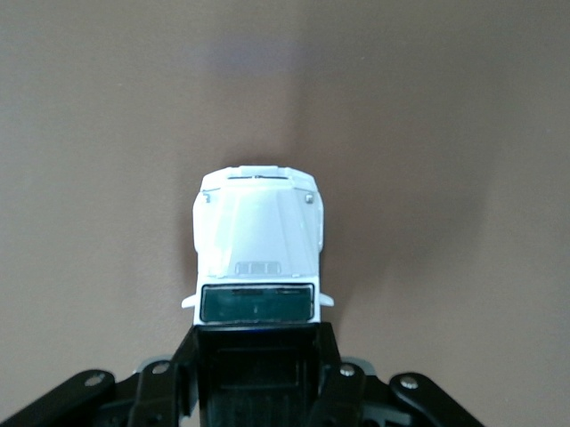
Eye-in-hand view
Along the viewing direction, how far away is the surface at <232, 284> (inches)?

5.1 inches

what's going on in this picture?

a white toy car sits on a plain brownish surface, seen from above with a black gripper at the bottom edge.

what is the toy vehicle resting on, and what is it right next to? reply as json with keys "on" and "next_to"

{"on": "plain brownish surface", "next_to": "black gripper"}

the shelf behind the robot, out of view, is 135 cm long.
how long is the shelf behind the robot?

the shelf is 135 cm long.

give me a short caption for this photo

white toy car at a black gripper

